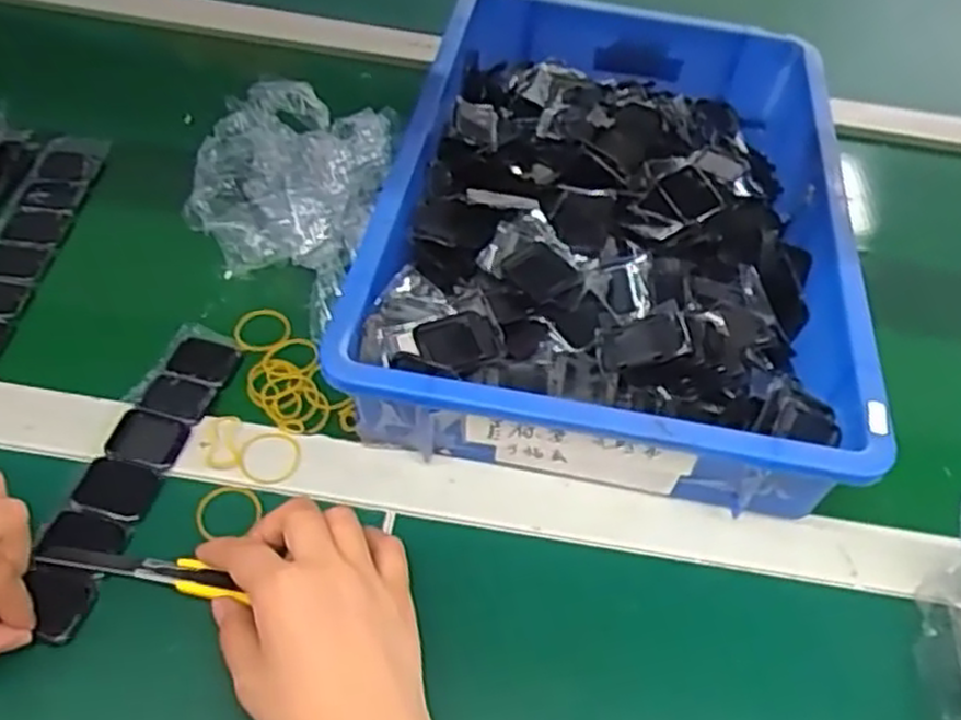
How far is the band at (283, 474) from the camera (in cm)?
47.4
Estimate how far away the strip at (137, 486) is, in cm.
46.7
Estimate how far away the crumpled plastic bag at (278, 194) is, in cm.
57.1
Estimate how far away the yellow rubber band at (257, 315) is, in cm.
53.9
